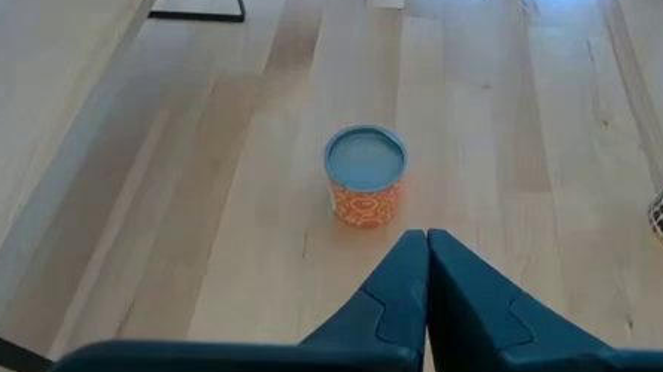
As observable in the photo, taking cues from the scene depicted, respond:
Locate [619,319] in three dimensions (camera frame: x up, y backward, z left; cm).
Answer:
(-10.2, -35.1, -22.0)

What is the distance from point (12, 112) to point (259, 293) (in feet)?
0.661

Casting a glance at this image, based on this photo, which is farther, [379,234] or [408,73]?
[408,73]

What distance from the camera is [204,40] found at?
21.40 inches

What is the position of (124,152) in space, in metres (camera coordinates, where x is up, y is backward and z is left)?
(0.032, -0.465, 0.190)

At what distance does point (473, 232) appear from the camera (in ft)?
1.305

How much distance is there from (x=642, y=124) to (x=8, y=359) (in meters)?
0.526

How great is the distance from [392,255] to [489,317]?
27 millimetres

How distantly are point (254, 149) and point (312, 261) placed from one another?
12.7 centimetres

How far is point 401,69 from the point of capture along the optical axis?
19.92 inches

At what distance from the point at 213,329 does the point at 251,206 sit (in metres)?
0.107

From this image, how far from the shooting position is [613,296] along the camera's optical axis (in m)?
0.361

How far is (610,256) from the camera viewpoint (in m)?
0.378

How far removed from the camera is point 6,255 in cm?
24.8

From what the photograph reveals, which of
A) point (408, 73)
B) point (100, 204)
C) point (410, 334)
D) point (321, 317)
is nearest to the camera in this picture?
point (410, 334)

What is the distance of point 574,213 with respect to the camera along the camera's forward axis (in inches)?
15.78

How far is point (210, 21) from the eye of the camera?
1.846 feet

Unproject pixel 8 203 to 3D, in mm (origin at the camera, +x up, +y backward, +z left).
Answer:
(-8, -258, 162)

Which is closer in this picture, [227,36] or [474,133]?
[474,133]

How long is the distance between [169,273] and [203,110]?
0.170 meters

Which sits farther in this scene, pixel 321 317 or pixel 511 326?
pixel 321 317

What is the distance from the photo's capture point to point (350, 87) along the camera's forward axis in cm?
49.5

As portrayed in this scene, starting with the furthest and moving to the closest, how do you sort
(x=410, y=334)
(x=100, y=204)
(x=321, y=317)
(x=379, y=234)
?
(x=100, y=204) > (x=379, y=234) > (x=321, y=317) > (x=410, y=334)
